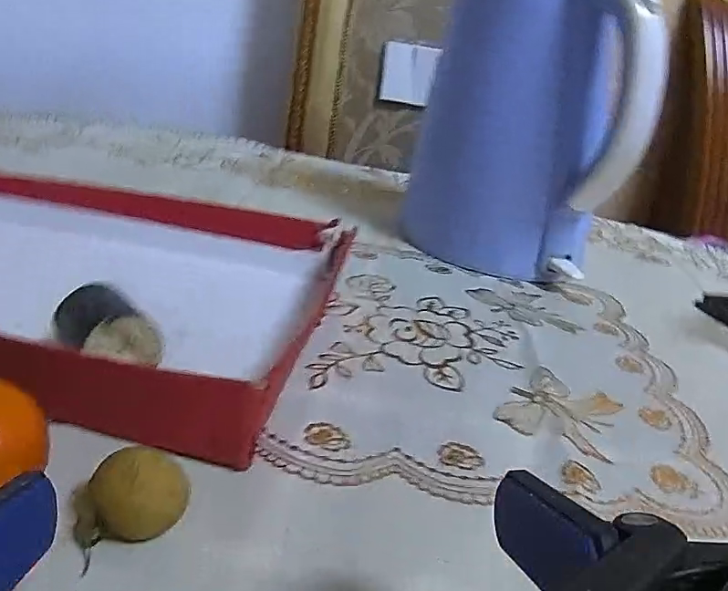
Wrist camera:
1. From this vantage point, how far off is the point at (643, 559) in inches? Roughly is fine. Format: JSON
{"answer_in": 3}
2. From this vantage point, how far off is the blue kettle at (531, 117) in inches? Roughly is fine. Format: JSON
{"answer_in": 17}
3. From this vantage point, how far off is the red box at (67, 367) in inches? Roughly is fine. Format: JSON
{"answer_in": 9}
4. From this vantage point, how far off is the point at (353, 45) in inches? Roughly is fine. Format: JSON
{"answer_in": 38}
